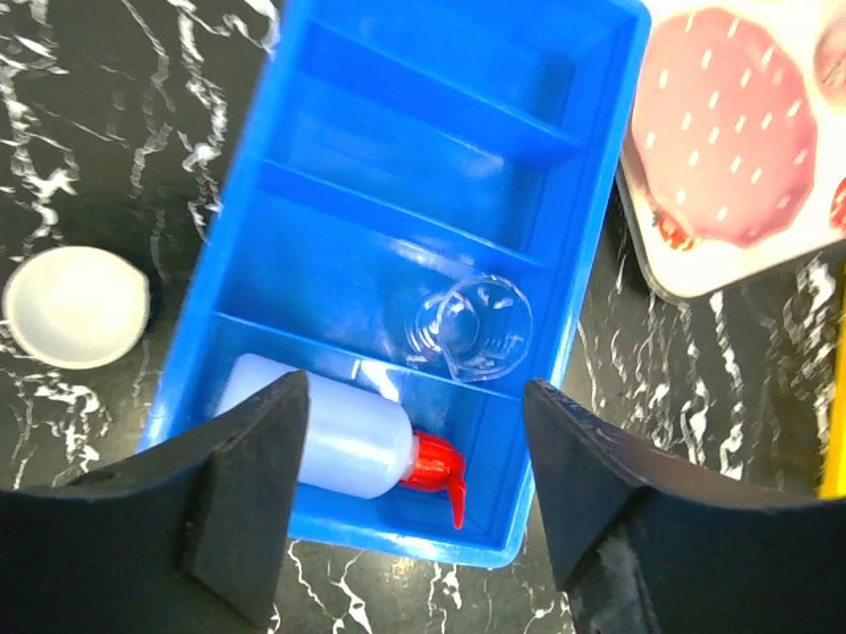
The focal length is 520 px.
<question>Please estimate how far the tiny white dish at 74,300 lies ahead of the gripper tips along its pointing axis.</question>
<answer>Approximately 10.6 cm.</answer>
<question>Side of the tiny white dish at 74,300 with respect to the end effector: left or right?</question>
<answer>left</answer>
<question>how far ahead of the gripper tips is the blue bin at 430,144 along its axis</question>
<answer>Still 23.9 cm.</answer>
